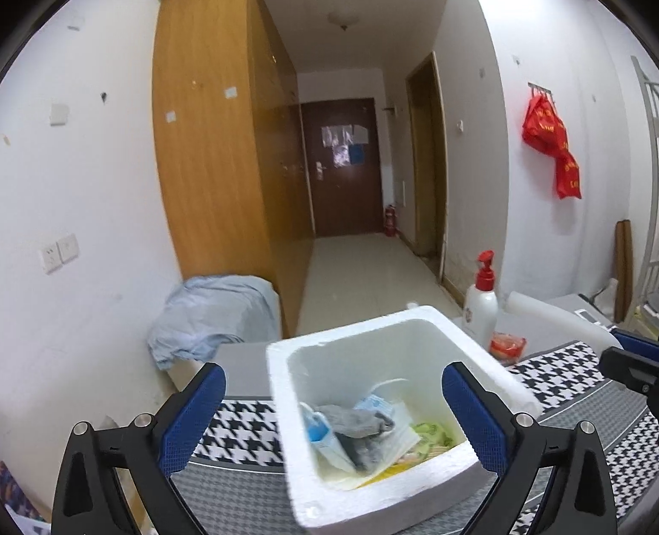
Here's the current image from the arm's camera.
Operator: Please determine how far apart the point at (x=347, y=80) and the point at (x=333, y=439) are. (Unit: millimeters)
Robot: Just about 4038 mm.
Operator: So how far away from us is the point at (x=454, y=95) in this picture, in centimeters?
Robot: That's 139.5 cm.
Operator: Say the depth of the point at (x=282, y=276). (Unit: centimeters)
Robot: The point at (x=282, y=276) sits about 156.0 cm away.
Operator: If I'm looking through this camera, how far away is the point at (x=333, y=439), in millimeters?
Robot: The depth is 183 mm.
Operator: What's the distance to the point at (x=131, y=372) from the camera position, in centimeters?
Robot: Around 82.8 cm.
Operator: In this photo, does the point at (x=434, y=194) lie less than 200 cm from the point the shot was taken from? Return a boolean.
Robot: false
